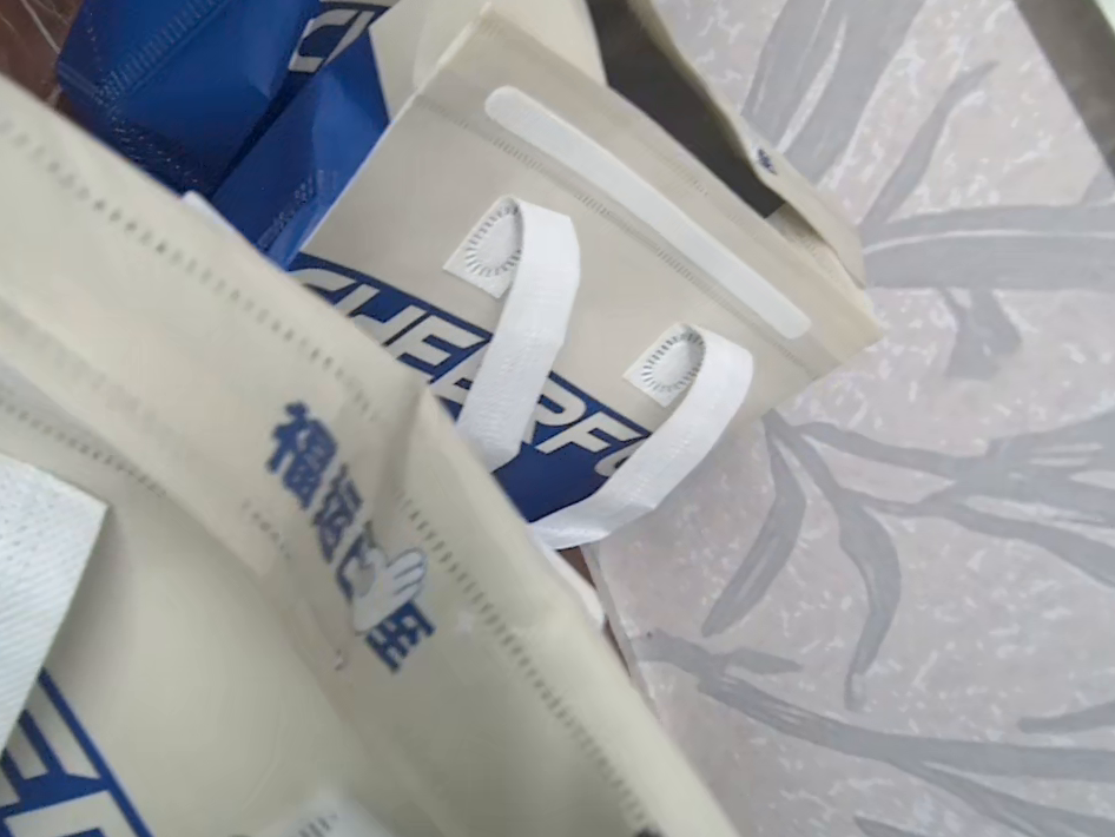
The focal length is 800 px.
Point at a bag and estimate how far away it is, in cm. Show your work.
Position in the image: (699, 302)
Edges: (378, 21), (731, 428)
Size in the image = sqrt((731 - 378)^2 + (428 - 21)^2) = 539 px
Actual size ≈ 17.9 cm
Distance = focal length * actual size / size in the image = 800 * 17.9 / 539 = 26.6 cm
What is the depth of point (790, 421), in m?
0.507
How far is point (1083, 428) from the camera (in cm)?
41.0
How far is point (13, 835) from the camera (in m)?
0.155
